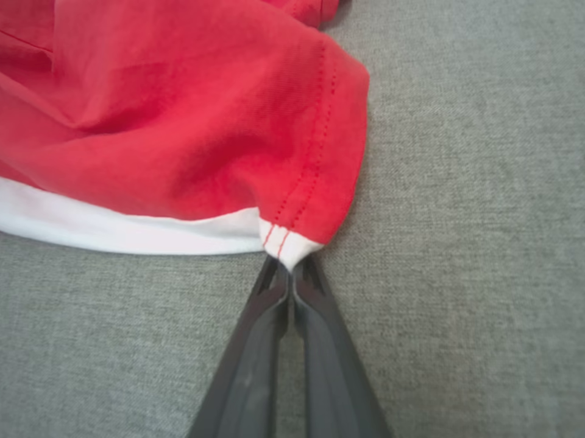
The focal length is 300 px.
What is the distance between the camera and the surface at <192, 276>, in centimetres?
10.7
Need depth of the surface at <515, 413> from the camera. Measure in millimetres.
69
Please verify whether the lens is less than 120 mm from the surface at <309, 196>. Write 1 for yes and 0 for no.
1
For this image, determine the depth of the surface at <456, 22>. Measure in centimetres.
12.8
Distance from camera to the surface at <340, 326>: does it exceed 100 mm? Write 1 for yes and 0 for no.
0
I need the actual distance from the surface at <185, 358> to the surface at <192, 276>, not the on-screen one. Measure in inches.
1.0
